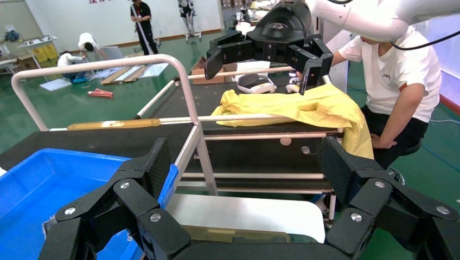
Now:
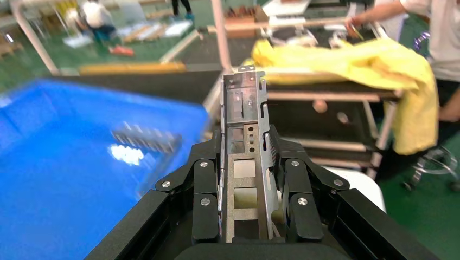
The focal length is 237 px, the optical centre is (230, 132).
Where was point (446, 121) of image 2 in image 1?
[382, 148]
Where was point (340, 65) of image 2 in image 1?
[291, 110]
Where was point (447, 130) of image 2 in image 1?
[387, 156]
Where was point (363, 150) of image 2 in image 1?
[322, 177]
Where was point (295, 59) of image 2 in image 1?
[256, 106]
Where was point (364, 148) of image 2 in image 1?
[322, 176]
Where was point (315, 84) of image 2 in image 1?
[275, 124]
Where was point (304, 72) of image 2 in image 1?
[263, 117]
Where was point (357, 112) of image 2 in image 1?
[318, 145]
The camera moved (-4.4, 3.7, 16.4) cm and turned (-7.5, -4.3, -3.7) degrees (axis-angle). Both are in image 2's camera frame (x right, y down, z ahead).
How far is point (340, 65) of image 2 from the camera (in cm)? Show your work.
Same point in image 1: (291, 110)
Lens distortion: small
Corrected for the turn = (291, 110) rotated by (7.5, 4.3, 3.7) degrees = (314, 82)
Shift in x = 314 - 340 = -26 px
Pixels from centre = 314 - 230 = 84 px
Depth = (focal length * move right - pixels from centre * move ahead) / shift = (237 * (-4.4) - 84 * 16.4) / (-26) = (-1042.8 - 1377.6) / (-26) = -2420.4 / (-26) = 93.1 cm
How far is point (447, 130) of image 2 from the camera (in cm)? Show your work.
Same point in image 1: (387, 156)
Lens distortion: small
Corrected for the turn = (387, 156) rotated by (7.5, 4.3, 3.7) degrees = (412, 136)
Shift in x = 412 - 447 = -35 px
Pixels from centre = 412 - 230 = 182 px
Depth = (focal length * move right - pixels from centre * move ahead) / shift = (237 * (-4.4) - 182 * 16.4) / (-35) = (-1042.8 - 2984.8) / (-35) = -4027.6 / (-35) = 115.1 cm
